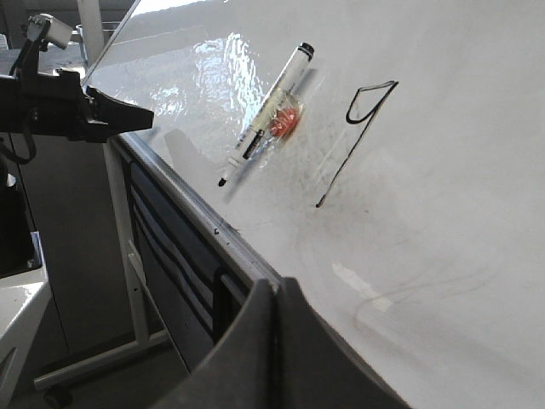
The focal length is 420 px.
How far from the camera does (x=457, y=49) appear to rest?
0.889ft

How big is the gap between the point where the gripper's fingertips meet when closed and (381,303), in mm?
132

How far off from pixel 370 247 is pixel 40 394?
53.39 inches

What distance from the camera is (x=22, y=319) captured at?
1.417ft

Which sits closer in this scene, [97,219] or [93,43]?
[93,43]

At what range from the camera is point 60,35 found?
1.324 ft

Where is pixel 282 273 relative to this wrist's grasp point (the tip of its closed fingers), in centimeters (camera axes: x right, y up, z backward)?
(0.4, -2.3, -17.2)

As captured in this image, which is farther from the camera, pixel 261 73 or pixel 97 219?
pixel 97 219

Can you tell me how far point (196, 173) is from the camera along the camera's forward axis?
1.395ft

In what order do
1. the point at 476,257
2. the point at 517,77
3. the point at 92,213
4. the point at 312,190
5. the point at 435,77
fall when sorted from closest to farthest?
1. the point at 476,257
2. the point at 517,77
3. the point at 435,77
4. the point at 312,190
5. the point at 92,213

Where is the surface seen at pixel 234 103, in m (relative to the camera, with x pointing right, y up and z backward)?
(-0.043, 0.095, -0.432)

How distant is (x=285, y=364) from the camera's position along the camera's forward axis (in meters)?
0.07

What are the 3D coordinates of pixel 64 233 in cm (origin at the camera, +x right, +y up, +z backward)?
(-53.1, -9.6, -105.5)

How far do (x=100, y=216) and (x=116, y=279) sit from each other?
0.21m

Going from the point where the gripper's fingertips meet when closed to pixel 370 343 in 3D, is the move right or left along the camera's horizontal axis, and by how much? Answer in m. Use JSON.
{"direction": "right", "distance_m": 0.050}

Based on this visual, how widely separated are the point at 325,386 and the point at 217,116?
1.321 ft

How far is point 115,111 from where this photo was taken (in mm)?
466

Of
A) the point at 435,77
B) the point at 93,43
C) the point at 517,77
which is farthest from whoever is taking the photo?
the point at 93,43

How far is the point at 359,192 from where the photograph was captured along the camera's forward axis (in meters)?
0.28

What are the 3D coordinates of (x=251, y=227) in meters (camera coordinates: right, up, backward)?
(-0.019, -0.025, -0.332)

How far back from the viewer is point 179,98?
53.0cm

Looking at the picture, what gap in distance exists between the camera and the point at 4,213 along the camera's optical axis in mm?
427

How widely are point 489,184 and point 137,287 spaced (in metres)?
1.13

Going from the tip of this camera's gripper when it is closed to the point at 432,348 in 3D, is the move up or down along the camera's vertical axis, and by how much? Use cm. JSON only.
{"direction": "down", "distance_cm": 4.2}

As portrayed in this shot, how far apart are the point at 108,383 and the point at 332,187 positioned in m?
1.27

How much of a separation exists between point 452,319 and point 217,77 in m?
0.37

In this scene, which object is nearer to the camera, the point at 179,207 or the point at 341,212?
the point at 341,212
